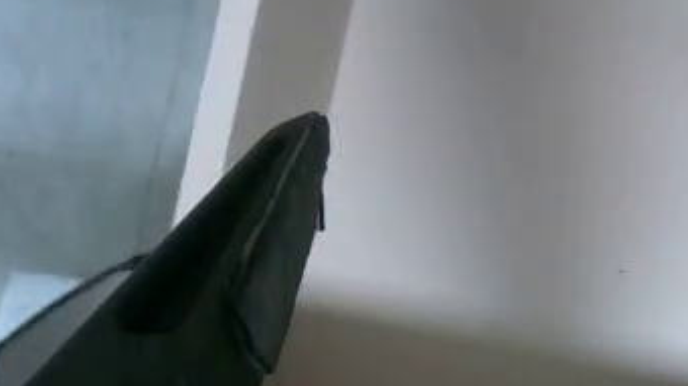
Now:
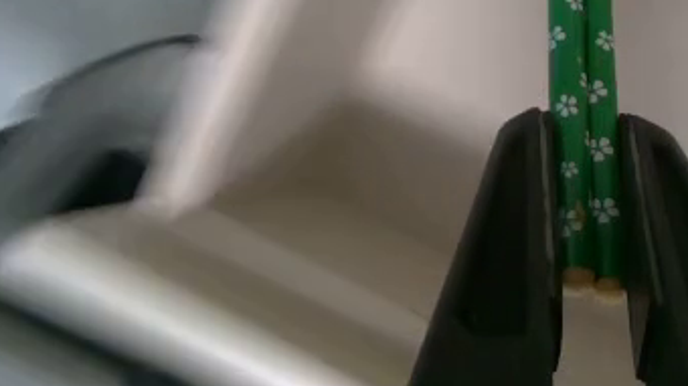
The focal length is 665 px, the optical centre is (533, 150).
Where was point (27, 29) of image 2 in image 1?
out of view
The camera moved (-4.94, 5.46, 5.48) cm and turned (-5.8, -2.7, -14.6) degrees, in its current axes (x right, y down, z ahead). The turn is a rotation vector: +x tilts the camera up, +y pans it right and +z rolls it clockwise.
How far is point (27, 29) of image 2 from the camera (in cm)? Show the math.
Same point in image 1: out of view, so can't triangulate
Depth ~ 78.0 cm
